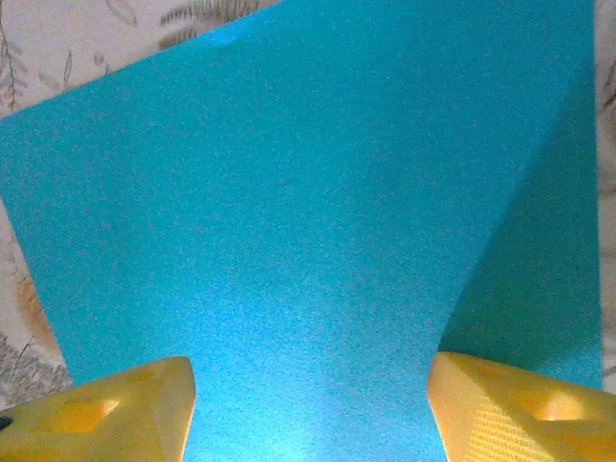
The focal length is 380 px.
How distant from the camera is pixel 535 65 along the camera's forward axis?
2.59 inches

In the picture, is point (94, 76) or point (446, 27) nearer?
point (446, 27)

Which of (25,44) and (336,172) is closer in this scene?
(336,172)

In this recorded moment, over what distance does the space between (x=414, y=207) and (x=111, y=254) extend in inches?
4.14

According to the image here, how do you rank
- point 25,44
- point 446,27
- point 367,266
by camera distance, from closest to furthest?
1. point 446,27
2. point 367,266
3. point 25,44

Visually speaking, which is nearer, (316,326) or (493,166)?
(493,166)

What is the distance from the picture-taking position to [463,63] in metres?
0.07

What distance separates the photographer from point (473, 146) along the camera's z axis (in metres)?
0.07

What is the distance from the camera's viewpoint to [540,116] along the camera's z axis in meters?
0.07

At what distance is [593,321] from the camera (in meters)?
0.07

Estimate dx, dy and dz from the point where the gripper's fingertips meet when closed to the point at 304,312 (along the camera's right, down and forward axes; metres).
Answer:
(-0.003, -0.013, 0.010)

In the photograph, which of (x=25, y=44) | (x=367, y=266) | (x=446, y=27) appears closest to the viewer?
(x=446, y=27)

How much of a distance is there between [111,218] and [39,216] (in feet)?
0.13

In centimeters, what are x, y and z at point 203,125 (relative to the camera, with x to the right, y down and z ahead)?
(-2.8, -2.8, 9.9)

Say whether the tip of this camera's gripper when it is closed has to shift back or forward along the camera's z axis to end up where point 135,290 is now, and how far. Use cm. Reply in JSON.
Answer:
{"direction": "forward", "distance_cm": 3.7}

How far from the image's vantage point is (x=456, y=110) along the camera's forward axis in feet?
0.24

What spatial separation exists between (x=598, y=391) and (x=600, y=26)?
0.06 m

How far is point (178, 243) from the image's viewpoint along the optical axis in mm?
115

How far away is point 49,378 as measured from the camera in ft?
0.58

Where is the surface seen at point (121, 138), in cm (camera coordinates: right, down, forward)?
(-5.7, -2.8, 11.2)

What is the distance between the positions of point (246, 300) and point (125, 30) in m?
0.08

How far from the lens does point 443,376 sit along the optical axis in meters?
0.09

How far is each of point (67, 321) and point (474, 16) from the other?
17.5 centimetres

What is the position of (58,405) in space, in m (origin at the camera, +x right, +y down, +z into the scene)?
(-0.046, 0.032, 0.068)

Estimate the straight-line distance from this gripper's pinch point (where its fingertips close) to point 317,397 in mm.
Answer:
22

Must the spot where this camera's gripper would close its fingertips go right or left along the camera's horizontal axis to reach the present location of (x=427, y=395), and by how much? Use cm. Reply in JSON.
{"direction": "right", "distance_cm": 2.9}
